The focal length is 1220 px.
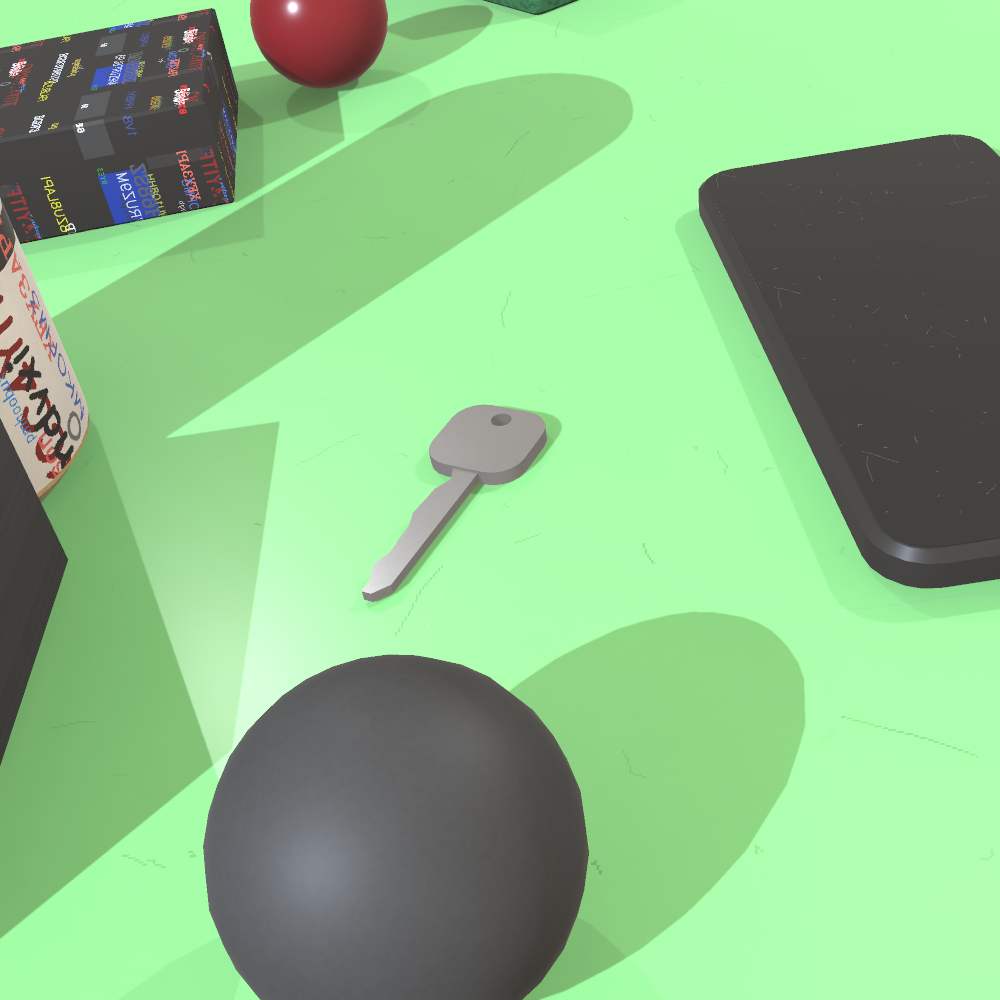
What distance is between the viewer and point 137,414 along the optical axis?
0.257 meters

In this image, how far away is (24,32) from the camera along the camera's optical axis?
0.491 meters

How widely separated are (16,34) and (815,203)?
0.365 meters

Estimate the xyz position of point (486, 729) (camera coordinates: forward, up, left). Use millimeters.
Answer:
(127, -24, 1)

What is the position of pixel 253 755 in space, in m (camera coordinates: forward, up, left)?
(0.128, -0.027, 0.026)

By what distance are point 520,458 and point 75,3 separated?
1.313ft

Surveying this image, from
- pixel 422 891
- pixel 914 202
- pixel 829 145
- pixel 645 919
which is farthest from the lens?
pixel 829 145

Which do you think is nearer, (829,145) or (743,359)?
(743,359)

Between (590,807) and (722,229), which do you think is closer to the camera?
(590,807)

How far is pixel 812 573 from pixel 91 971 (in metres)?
0.119

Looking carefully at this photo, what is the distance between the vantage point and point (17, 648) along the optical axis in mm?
194

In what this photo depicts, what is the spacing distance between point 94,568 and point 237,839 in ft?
0.354

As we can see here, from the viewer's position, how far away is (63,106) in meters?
0.327

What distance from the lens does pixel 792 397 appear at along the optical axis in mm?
223

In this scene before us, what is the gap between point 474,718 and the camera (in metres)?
0.127

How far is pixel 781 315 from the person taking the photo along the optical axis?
23.7 cm

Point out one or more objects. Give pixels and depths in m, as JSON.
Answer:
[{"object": "key", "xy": [468, 463], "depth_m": 0.223}]

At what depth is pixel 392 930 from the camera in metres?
0.116
